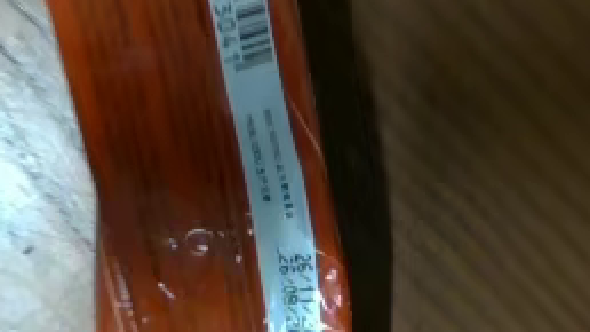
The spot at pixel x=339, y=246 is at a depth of 12.2 centimeters.
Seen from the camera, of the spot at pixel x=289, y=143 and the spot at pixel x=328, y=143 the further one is the spot at pixel x=328, y=143.
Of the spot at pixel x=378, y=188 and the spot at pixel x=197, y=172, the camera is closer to the spot at pixel x=197, y=172.
